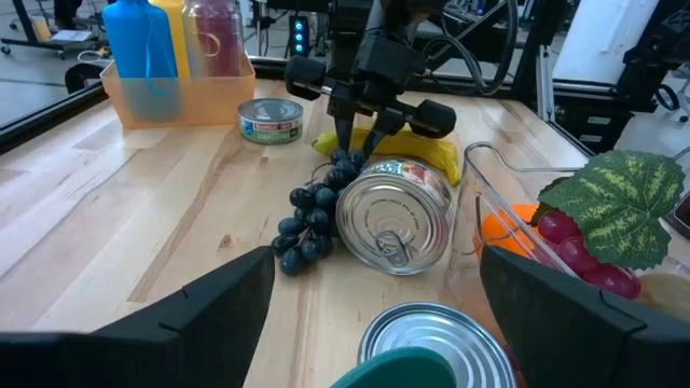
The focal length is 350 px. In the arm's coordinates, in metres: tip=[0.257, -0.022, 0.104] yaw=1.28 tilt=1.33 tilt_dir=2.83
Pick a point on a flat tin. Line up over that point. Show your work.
Flat tin: pixel (271, 120)
Spot straight below the gripper: below the image
Offset right in the image ≈ -0.102 m
Offset up in the image ≈ 0.342 m
Image right, in the arm's axes = (cos(yaw), sin(yaw)) = (cos(1.28), sin(1.28)) = (0.287, 0.958)
Image up, in the arm's axes = (-sin(yaw), cos(yaw)) = (-0.958, 0.287)
Move = offset right × image right + offset up × image up = -0.102 × (0.287, 0.958) + 0.342 × (-0.958, 0.287) = (-0.357, 0.000) m
New position = tip + move = (0.257, -0.022) + (-0.357, 0.000) = (-0.100, -0.022) m
Length of the move = √((-0.357)² + 0.000²) = 0.357 m
Lined up to begin with (within 0.02 m)? 0.357 ≥ 0.02, so no
